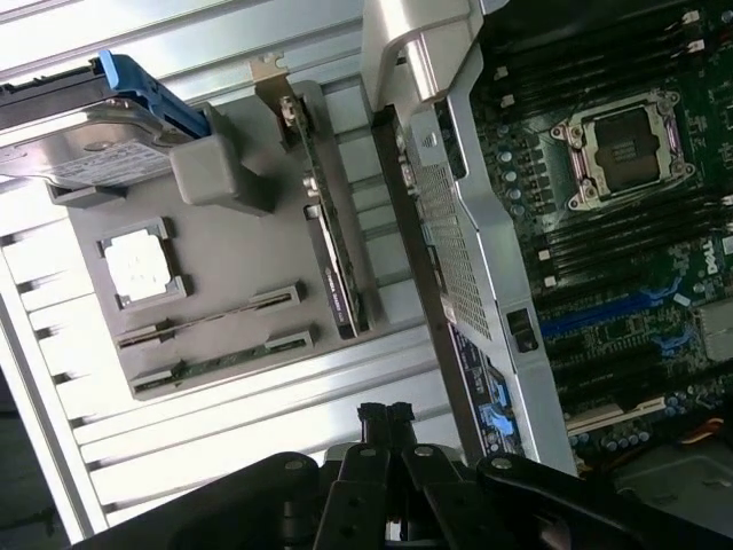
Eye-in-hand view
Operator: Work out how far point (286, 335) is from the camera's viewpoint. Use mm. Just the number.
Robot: 350
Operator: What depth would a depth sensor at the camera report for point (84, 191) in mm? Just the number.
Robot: 313
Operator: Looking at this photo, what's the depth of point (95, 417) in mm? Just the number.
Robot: 378
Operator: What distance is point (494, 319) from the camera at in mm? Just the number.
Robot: 212
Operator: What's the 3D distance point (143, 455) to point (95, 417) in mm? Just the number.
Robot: 52
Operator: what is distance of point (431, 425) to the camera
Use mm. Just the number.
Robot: 381
